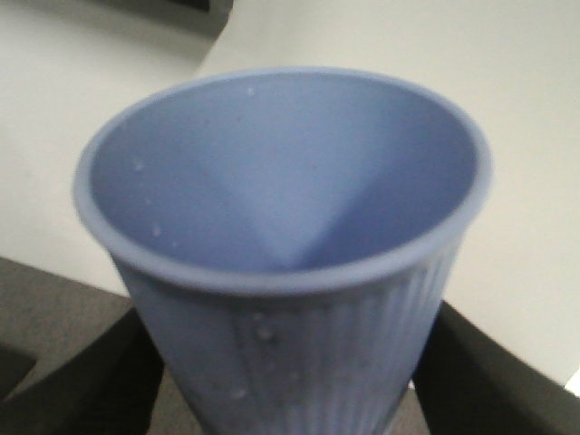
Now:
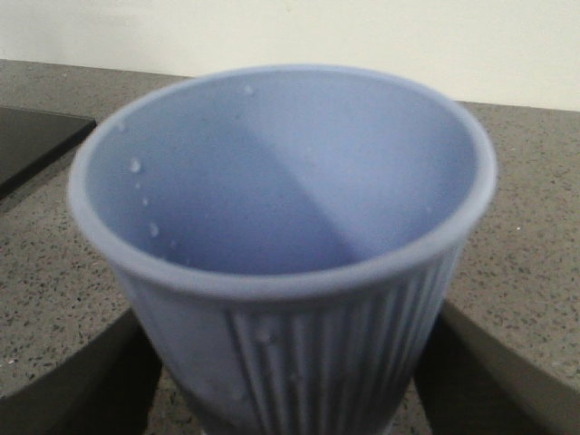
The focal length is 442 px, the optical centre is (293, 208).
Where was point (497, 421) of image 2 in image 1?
on the gripper
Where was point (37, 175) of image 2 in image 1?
out of view
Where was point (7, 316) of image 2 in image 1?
out of view
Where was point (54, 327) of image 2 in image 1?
out of view
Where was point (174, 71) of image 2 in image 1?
[115, 287]
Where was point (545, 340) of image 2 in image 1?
out of view
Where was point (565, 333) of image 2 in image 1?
out of view
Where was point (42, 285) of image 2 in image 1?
out of view
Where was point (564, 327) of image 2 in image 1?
out of view
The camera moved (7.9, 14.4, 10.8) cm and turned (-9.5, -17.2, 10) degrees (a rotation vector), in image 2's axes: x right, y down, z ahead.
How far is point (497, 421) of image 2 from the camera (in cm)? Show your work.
In image 1: it moves with the camera, so can't triangulate
Depth by eye ≈ 7.4 cm
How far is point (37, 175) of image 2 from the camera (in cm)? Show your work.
In image 1: out of view, so can't triangulate
Depth by eye ≈ 28.6 cm
